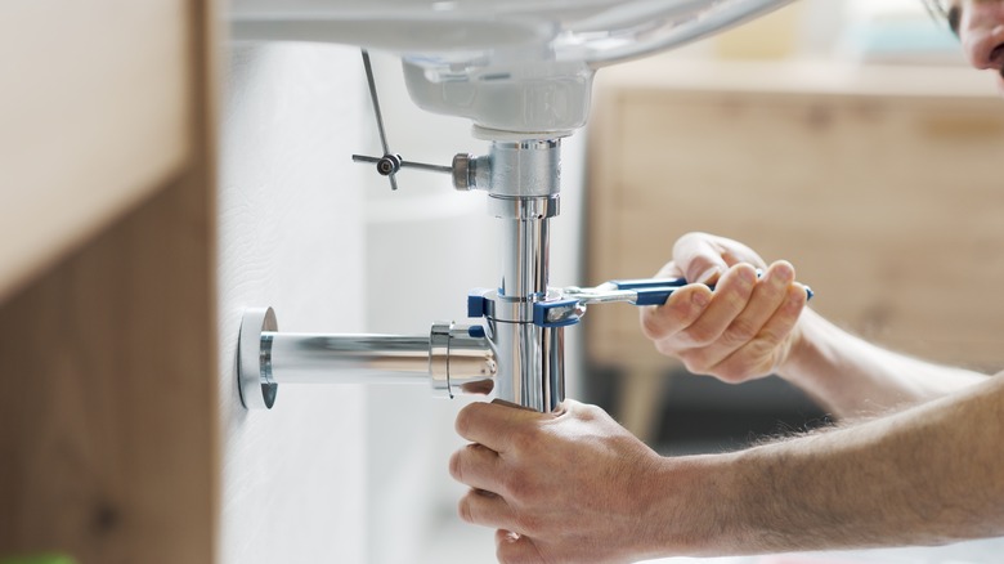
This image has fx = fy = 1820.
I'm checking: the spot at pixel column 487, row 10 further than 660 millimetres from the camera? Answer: Yes.
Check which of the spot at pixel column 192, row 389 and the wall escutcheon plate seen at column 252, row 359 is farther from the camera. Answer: The wall escutcheon plate seen at column 252, row 359.
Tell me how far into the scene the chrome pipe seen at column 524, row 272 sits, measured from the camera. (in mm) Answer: 1206 millimetres.
